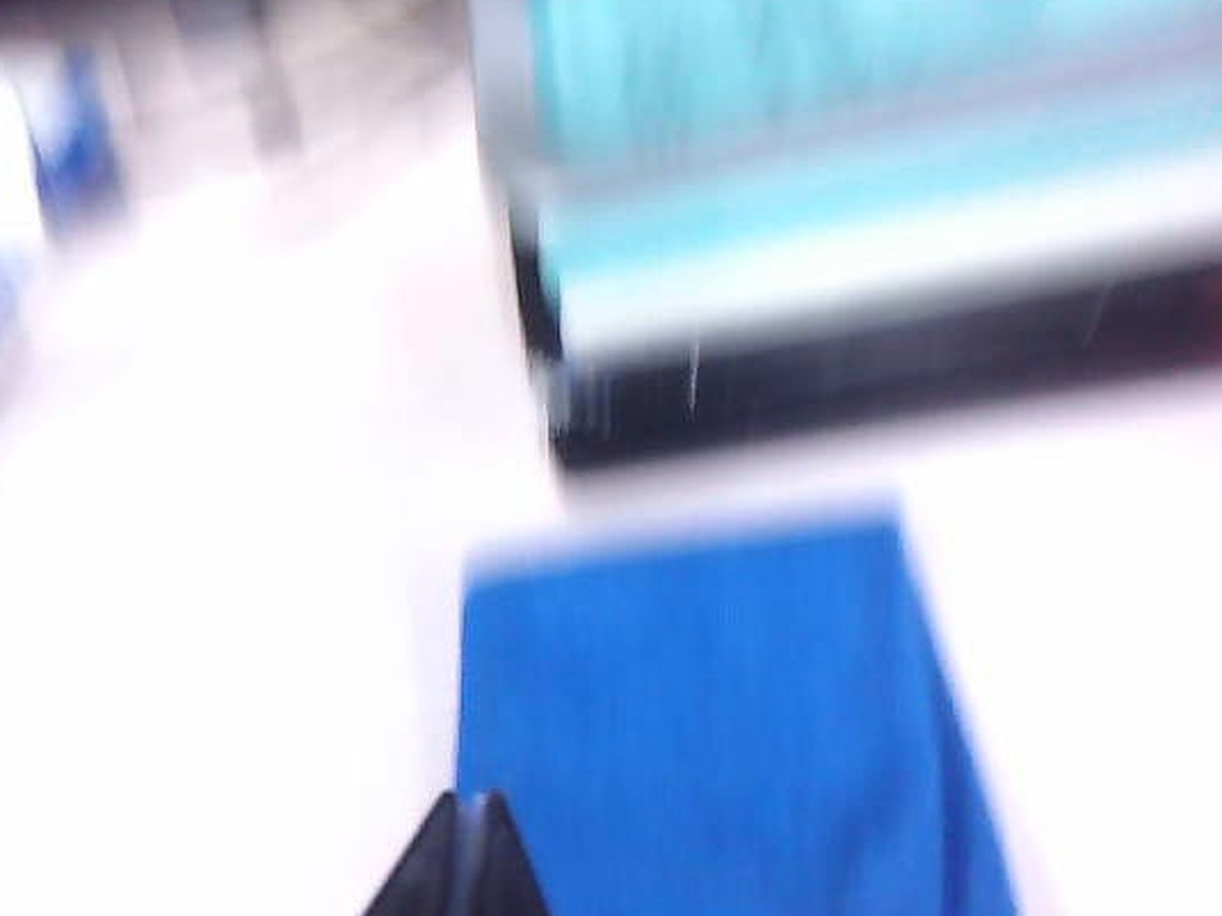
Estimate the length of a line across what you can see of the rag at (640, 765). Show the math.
True span ≈ 16.6 cm
Opposite edges: (457, 785), (961, 732)
Apparent span = √((961 − 457)² + (785 − 732)²) = 507 px
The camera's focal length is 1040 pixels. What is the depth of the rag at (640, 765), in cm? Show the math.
Distance from the camera = focal length × true span / apparent span = 1040 × 16.6 / 507 = 34.1 cm
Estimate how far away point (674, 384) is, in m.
0.357
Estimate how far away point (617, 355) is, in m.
0.358
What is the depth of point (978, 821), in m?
0.319
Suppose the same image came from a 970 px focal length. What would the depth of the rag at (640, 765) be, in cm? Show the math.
Distance from the camera = focal length × true span / apparent span = 970 × 16.6 / 507 = 31.8 cm
